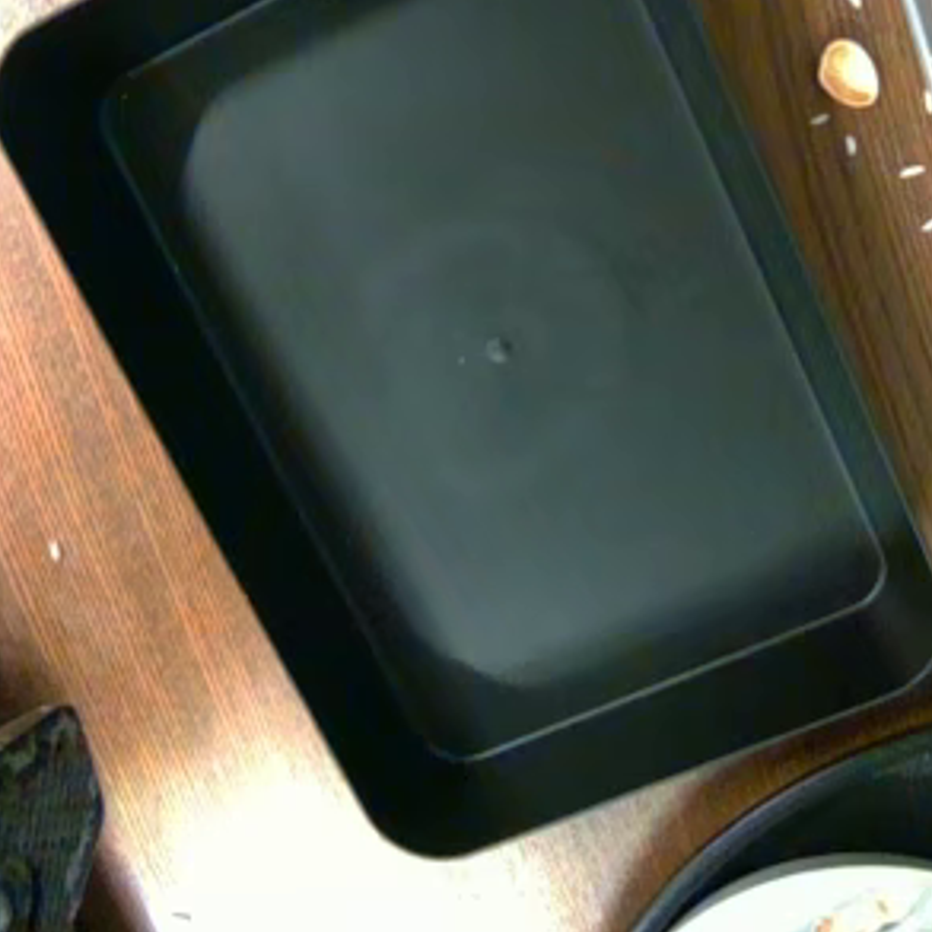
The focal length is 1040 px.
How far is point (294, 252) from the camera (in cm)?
32.2
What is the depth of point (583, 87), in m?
0.308
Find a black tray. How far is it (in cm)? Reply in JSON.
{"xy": [370, 135], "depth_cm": 31.4}
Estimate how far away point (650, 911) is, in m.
0.337
